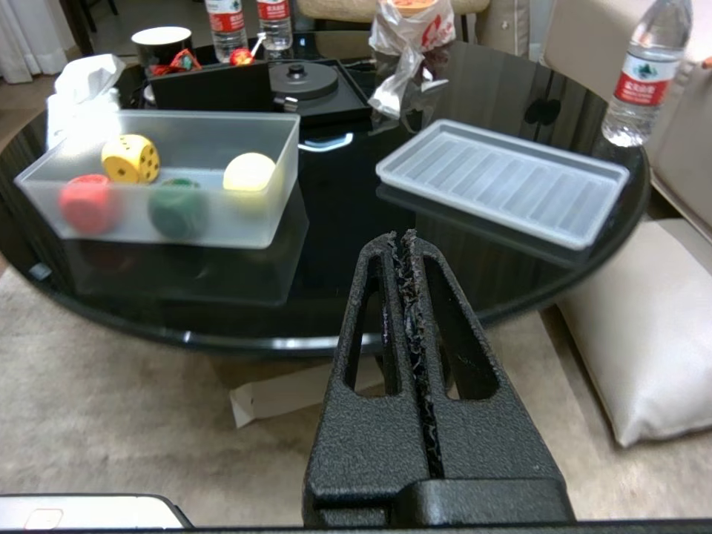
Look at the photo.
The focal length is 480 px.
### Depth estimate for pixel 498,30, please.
1.578 m

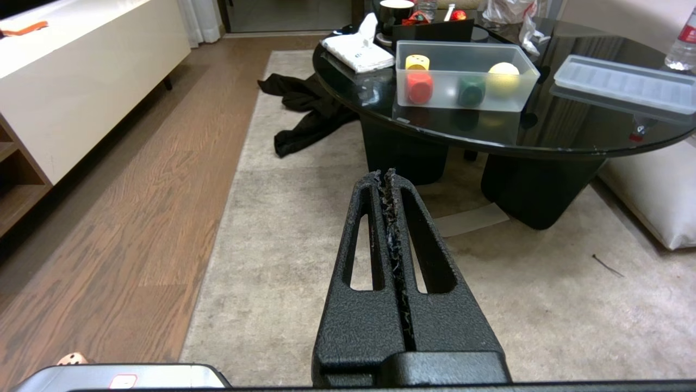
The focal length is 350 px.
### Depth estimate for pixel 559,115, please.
0.670 m

